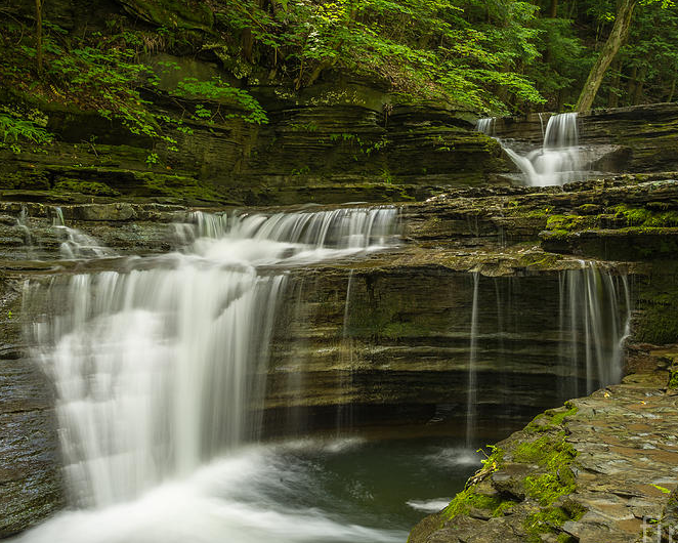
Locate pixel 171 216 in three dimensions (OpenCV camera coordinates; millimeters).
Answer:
(-2834, -946, 8683)

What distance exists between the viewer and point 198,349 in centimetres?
661

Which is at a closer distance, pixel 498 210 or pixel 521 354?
pixel 521 354

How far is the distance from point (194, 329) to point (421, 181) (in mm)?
7596

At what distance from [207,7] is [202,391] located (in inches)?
414

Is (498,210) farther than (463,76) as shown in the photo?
No

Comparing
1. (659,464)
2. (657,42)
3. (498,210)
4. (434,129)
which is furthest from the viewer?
(657,42)

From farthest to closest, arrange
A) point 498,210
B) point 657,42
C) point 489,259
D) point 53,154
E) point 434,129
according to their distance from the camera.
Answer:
point 657,42 → point 434,129 → point 53,154 → point 498,210 → point 489,259

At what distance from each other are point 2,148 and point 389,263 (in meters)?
7.51

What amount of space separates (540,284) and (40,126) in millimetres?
9586

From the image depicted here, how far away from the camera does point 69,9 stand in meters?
11.3

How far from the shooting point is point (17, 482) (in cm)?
499

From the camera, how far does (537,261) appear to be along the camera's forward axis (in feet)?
21.0

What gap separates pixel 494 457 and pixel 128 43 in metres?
11.7

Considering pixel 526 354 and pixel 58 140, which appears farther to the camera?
pixel 58 140

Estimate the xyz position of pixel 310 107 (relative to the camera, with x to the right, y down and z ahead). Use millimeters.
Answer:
(-695, -4206, 12664)

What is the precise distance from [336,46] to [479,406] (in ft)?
29.6

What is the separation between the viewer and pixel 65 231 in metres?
7.58

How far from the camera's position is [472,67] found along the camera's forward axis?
58.8ft

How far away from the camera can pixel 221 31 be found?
1295 cm

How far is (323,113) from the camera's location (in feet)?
41.5

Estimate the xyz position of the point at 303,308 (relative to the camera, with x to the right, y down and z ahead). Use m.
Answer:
(-0.45, 0.49, 6.67)

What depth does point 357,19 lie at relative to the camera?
536 inches
